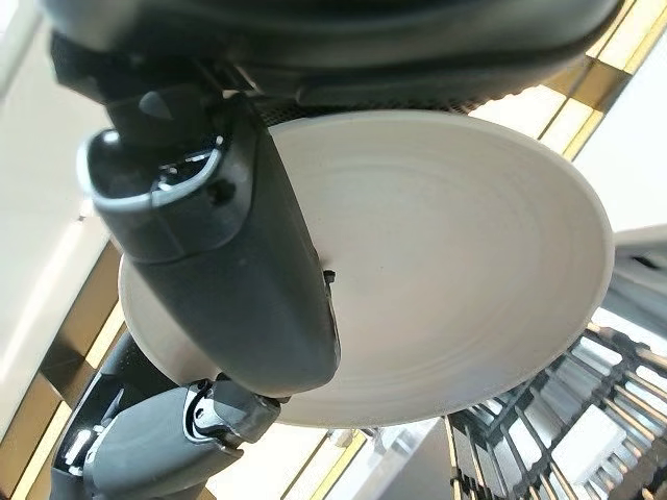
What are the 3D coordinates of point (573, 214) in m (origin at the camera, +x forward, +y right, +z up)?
(0.109, 0.083, 0.016)

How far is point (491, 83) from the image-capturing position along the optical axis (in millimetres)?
57

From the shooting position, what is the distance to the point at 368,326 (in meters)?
0.168

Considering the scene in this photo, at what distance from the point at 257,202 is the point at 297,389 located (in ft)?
0.183

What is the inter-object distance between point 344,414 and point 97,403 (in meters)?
0.128

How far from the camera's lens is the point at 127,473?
132mm

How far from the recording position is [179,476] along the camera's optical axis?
0.423 feet

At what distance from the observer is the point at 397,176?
10.8 centimetres

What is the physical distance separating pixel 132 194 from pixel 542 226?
0.130 m

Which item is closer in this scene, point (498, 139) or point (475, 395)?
point (498, 139)

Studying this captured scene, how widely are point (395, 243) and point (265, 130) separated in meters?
0.087

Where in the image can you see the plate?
(447, 261)

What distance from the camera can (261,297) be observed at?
64mm

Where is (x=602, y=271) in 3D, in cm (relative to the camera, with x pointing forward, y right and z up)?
(12.4, 10.6, -0.4)

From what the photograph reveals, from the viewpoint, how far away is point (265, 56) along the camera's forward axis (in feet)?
0.160

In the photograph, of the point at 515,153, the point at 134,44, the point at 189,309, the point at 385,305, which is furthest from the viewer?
the point at 385,305

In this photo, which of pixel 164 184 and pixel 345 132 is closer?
pixel 164 184

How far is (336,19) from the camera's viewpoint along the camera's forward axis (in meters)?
0.044
